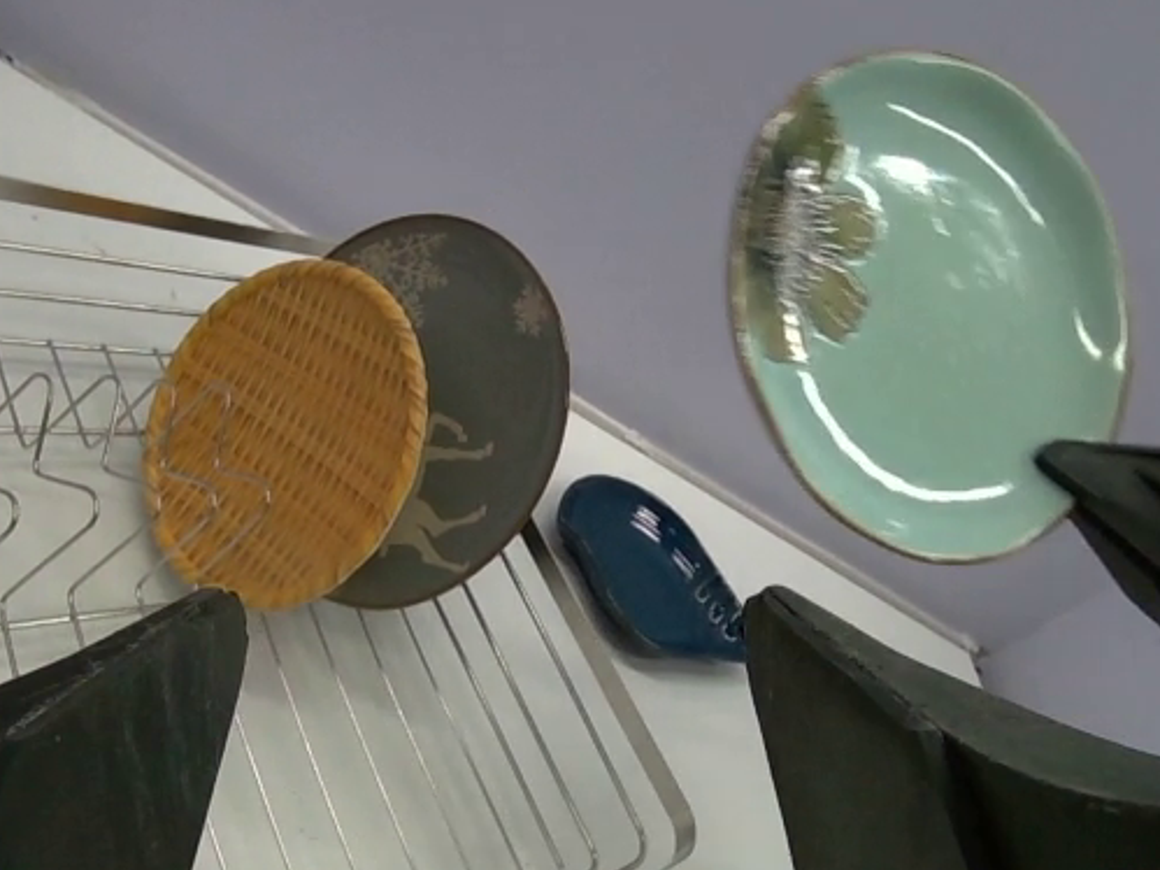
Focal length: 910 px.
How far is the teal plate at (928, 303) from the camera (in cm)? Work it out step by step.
Real size: about 19.5 cm
Edges: (896, 54), (962, 562)
Apparent size = sqrt((962 - 896)^2 + (562 - 54)^2) = 512 px
Depth = focal length * real size / apparent size = 910 * 19.5 / 512 = 34.7 cm
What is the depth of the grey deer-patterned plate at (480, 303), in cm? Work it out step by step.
Real size: about 19.5 cm
Edges: (449, 217), (449, 587)
Apparent size = 587 - 217 = 370 px
Depth = focal length * real size / apparent size = 910 * 19.5 / 370 = 48.0 cm
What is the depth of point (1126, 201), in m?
0.705
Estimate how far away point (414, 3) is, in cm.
63.8
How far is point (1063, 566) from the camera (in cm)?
100.1
